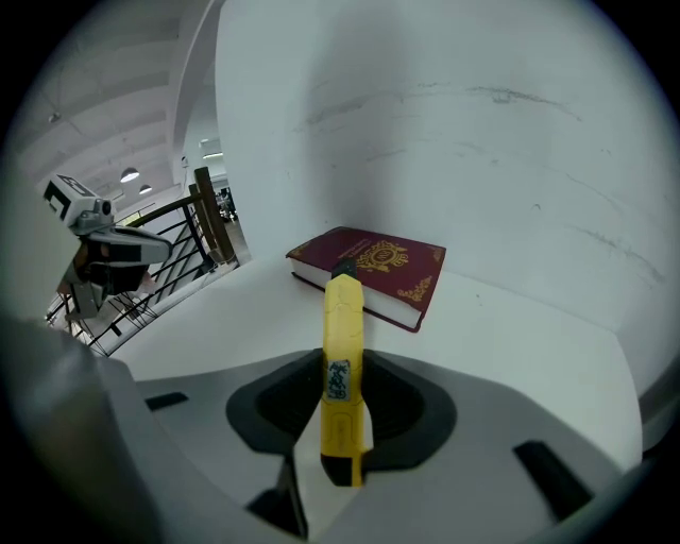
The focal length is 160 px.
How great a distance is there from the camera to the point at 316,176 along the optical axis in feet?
1.105

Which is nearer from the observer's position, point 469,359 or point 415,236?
point 469,359

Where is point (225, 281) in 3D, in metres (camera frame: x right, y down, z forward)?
(-0.249, 0.021, 0.300)

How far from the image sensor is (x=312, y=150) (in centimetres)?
30.6

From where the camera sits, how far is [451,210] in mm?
212

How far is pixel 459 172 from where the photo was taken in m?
0.178

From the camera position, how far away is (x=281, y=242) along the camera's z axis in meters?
0.577

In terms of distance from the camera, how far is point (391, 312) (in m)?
0.179

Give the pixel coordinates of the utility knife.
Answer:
(343, 351)

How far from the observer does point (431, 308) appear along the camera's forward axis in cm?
19.7

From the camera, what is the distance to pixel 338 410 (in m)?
0.088

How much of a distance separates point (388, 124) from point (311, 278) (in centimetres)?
28.1

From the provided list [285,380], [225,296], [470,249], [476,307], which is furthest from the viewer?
[225,296]

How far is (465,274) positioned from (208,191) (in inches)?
87.51

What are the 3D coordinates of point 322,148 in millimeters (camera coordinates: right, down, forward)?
(-42, -261, 290)

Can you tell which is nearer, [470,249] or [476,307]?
[476,307]

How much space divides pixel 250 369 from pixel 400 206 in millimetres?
322

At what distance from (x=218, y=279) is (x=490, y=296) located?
0.519 m
